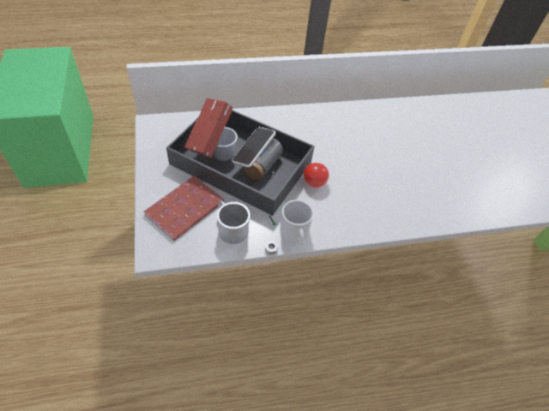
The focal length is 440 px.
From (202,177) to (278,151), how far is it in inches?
9.92

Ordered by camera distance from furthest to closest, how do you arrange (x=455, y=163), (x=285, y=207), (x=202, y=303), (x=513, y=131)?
(x=202, y=303)
(x=513, y=131)
(x=455, y=163)
(x=285, y=207)

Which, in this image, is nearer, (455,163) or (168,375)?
(455,163)

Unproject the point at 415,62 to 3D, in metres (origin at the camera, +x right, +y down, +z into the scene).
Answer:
(0.547, -0.554, 1.713)

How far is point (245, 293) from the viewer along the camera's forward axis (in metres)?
1.922

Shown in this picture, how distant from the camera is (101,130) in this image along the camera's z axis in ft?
8.076

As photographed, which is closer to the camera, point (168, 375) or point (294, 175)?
point (294, 175)

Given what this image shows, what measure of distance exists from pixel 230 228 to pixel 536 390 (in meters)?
1.460

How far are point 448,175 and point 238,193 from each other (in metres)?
0.697

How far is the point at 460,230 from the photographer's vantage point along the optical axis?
1.321 m

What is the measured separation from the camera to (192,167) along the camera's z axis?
1343 millimetres

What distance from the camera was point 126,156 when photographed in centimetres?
235.8

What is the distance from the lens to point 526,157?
1.532 metres

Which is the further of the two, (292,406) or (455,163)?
(292,406)

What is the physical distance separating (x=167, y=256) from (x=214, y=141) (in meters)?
0.375

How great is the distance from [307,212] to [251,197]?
171 mm

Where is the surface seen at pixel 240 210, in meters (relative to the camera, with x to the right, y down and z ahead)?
(-0.096, 0.013, 1.245)

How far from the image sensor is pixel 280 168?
1420 mm

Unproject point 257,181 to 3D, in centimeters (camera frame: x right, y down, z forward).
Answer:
(-5.2, -7.6, 138.0)

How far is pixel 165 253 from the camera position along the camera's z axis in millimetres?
1205

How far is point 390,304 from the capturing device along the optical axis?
1.937m

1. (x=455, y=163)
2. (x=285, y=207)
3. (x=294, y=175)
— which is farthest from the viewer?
(x=455, y=163)

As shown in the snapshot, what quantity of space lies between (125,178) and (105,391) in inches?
41.29
